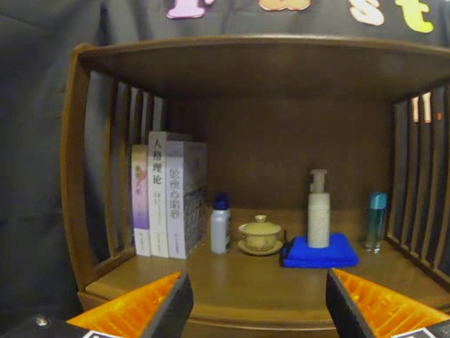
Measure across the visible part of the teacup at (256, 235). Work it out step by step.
Physical span ≈ 8.0 cm
Edge pixels: (239, 235), (282, 235)
Span in pixels = 282 - 239 = 43 px
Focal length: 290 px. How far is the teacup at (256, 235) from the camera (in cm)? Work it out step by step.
Depth = focal length · physical span / span in pixels = 290 · 8.0 / 43 = 54.0 cm
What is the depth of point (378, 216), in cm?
51.6
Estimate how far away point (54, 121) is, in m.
0.817
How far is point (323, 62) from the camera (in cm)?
33.9
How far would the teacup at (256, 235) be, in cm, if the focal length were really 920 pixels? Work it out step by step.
Depth = focal length · physical span / span in pixels = 920 · 8.0 / 43 = 171.2 cm
